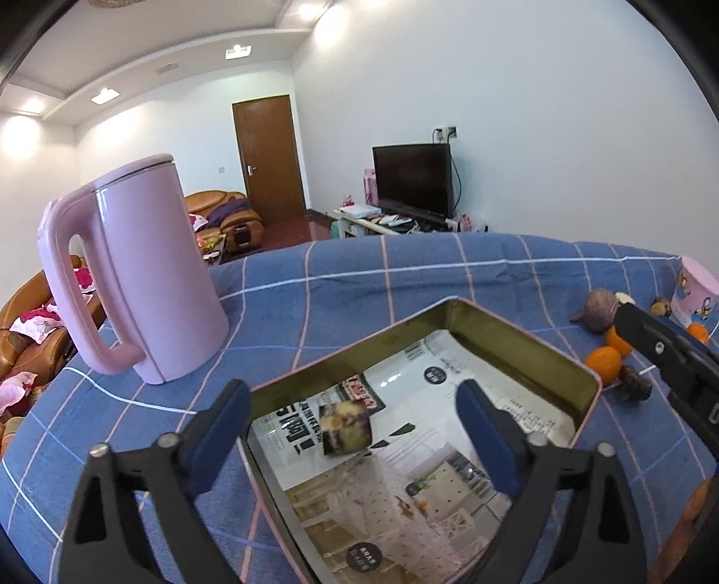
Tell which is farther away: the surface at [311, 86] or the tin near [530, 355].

surface at [311, 86]

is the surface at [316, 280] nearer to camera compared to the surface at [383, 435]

No.

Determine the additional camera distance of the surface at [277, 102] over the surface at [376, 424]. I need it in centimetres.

300.7

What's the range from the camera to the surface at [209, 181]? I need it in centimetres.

329.4

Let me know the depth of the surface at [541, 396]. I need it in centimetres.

17.0

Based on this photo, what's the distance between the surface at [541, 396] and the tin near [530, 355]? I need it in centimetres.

3.6

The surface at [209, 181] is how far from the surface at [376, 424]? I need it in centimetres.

419.5

